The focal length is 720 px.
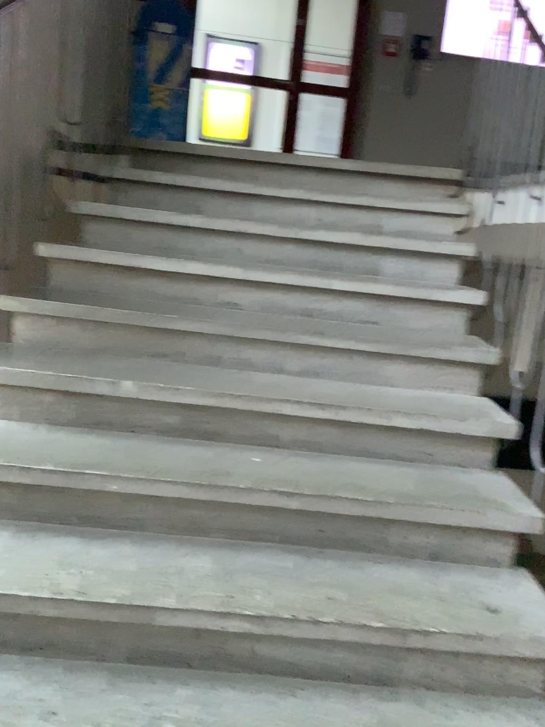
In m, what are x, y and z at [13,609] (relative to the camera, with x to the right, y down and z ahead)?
(-0.54, 0.51, 1.49)

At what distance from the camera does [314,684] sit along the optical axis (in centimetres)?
151

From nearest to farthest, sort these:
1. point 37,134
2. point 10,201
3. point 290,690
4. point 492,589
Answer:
point 290,690 < point 492,589 < point 10,201 < point 37,134

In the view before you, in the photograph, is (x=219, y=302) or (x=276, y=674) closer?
(x=276, y=674)

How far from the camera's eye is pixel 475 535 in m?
1.82

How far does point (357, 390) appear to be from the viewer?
210 centimetres

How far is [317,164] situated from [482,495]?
190 centimetres

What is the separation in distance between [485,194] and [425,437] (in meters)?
0.96

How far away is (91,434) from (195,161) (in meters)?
1.77

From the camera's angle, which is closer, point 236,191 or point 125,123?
point 236,191

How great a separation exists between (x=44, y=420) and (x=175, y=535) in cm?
53

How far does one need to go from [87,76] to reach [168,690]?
3.95 meters

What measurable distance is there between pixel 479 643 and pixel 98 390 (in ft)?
3.92

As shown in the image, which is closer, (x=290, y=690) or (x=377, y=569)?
(x=290, y=690)

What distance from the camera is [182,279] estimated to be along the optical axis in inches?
104

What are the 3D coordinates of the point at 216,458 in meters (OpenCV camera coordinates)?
(-0.15, 0.25, 1.91)

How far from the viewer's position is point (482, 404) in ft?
6.93

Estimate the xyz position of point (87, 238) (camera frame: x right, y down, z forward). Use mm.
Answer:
(-724, -489, 2834)

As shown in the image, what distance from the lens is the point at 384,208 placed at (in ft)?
10.2

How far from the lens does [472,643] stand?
1474mm

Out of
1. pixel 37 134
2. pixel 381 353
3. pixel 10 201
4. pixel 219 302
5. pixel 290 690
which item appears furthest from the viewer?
pixel 37 134

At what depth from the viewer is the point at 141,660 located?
1522 millimetres

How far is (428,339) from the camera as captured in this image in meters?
2.37
